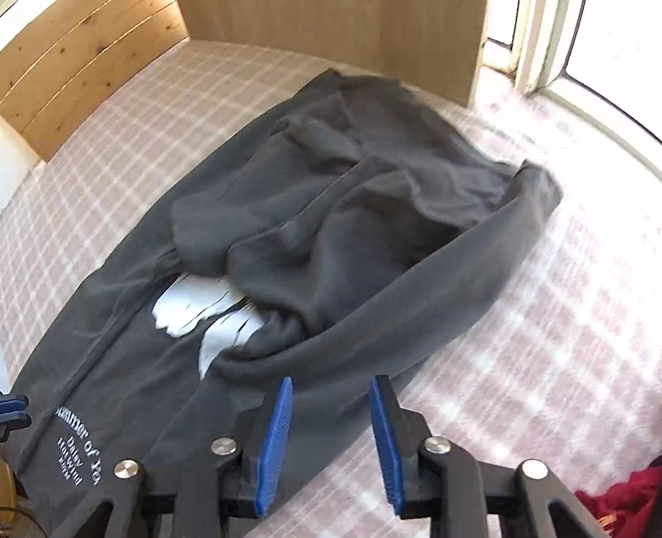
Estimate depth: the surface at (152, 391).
about 23.3 centimeters

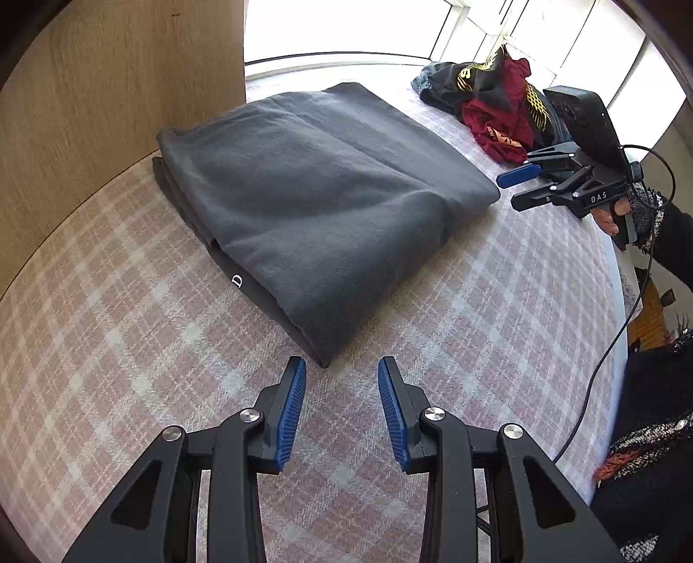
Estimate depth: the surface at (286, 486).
about 11.9 centimeters

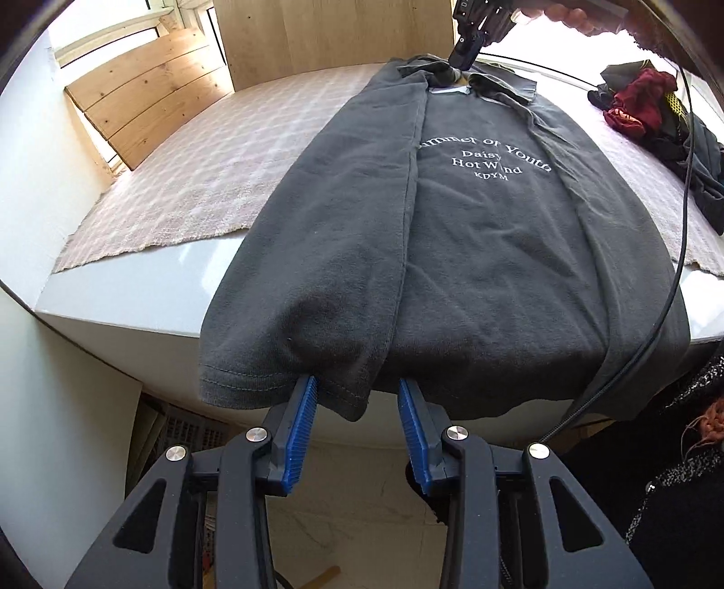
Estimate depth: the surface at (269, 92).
about 41.1 centimeters

